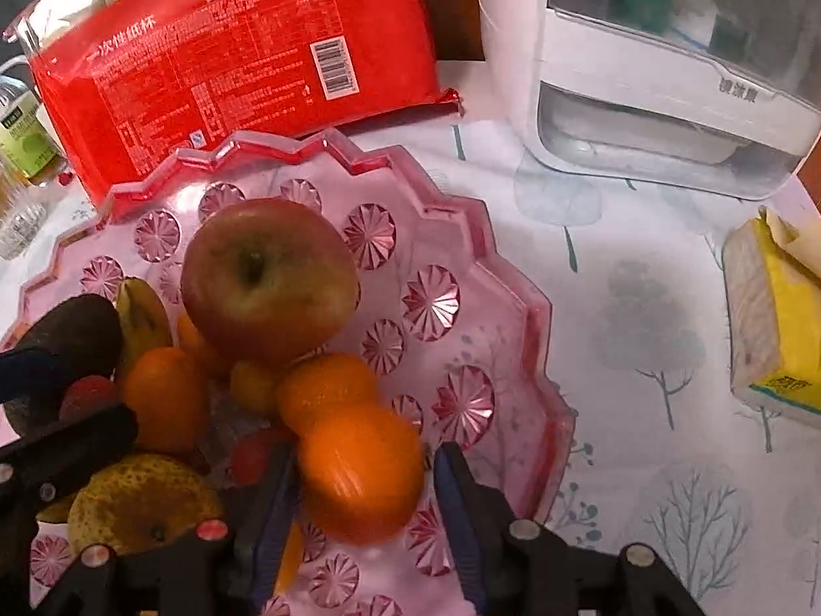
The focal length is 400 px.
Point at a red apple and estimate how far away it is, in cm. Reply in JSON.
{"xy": [267, 273], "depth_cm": 12.8}
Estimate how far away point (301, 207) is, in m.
0.14
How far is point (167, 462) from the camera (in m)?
0.14
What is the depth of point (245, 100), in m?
0.21
